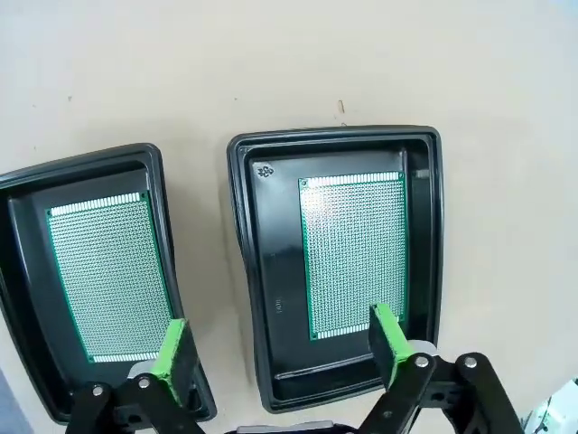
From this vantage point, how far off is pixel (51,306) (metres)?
around 0.187 metres
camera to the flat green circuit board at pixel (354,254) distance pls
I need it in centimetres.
around 23.1 centimetres
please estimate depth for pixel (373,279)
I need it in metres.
around 0.237 metres
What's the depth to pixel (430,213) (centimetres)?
around 22.0 centimetres
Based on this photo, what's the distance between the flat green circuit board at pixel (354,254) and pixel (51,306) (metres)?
around 0.226 metres
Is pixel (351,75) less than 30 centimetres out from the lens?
yes
